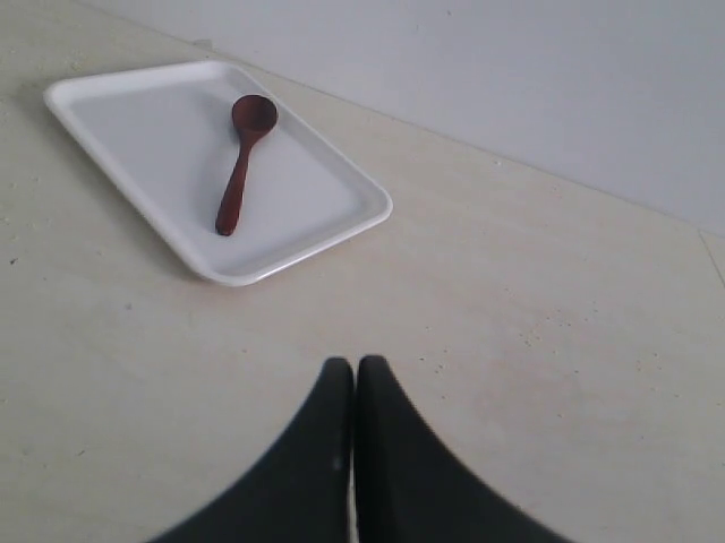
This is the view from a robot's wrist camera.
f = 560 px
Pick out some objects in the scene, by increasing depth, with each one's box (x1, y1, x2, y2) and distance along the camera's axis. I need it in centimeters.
white plastic tray: [45, 61, 392, 286]; 47.4 cm
dark brown wooden spoon: [215, 95, 278, 236]; 52.7 cm

